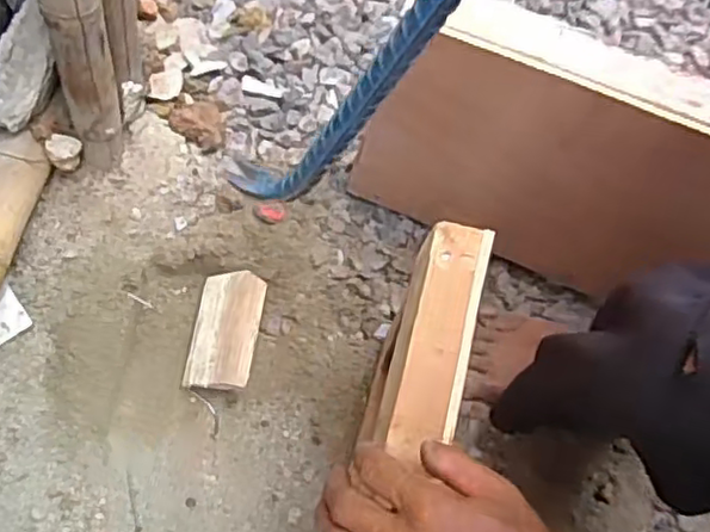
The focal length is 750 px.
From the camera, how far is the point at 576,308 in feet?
2.832

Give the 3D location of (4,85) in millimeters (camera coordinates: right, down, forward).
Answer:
(-323, -167, 660)

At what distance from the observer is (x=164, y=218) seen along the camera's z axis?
78.3 cm

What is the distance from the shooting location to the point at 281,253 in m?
0.790

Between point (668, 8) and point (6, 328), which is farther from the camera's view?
point (668, 8)

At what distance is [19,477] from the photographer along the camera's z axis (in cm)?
68.0

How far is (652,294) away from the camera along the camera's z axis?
18.27 inches

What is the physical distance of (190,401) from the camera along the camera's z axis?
0.750 metres

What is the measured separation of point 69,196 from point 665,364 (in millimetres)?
590

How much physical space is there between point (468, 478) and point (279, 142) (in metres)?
0.527

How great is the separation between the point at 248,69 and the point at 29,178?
0.324m

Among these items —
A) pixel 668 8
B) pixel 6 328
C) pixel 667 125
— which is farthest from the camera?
pixel 668 8

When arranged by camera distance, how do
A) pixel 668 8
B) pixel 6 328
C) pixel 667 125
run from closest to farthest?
pixel 667 125 < pixel 6 328 < pixel 668 8

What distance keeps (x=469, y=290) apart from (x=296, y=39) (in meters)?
0.501

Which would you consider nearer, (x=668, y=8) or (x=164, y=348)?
(x=164, y=348)

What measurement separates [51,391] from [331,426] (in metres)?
0.287

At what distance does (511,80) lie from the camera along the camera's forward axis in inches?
25.36

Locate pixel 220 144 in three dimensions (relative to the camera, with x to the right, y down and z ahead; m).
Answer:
(-0.154, -0.135, 0.840)

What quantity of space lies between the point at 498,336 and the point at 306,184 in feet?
1.235

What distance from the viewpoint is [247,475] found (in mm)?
730

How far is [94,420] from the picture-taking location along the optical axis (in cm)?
69.3

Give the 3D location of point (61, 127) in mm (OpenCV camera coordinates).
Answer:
(-300, -142, 736)
